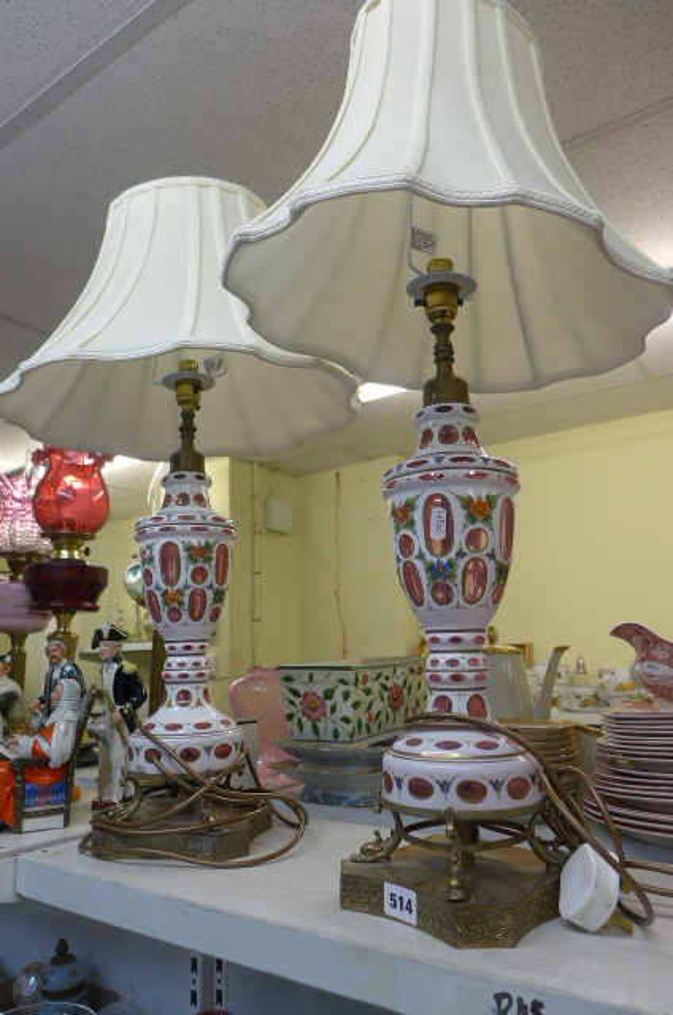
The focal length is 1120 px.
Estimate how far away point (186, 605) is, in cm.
106.4
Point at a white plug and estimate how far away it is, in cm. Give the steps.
Location: (588, 888)
Opposite edges: (588, 842), (591, 931)
Size in the image = sqrt((591 - 588)^2 + (931 - 842)^2) = 89 px
True size ≈ 6.1 cm
Depth = focal length * true size / size in the image = 1120 * 6.1 / 89 = 76.8 cm
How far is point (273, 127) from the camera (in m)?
1.636
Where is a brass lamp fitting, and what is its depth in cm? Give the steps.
Location: (442, 325)
Opposite edges: (440, 257), (445, 400)
Size in the image = sqrt((445 - 440)^2 + (400 - 257)^2) = 143 px
True size ≈ 11.4 cm
Depth = focal length * true size / size in the image = 1120 * 11.4 / 143 = 89.3 cm
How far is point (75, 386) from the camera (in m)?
1.184
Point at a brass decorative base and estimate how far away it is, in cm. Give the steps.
Location: (484, 904)
Opposite edges: (342, 884), (557, 903)
Size in the image = sqrt((557 - 342)^2 + (903 - 884)^2) = 216 px
True size ≈ 15.2 cm
Depth = focal length * true size / size in the image = 1120 * 15.2 / 216 = 78.8 cm
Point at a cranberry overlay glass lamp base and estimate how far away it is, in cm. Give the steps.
Location: (456, 674)
Opposite edges: (442, 260), (461, 946)
Size in the image = sqrt((461 - 442)^2 + (946 - 260)^2) = 686 px
True size ≈ 51.0 cm
Depth = focal length * true size / size in the image = 1120 * 51.0 / 686 = 83.3 cm
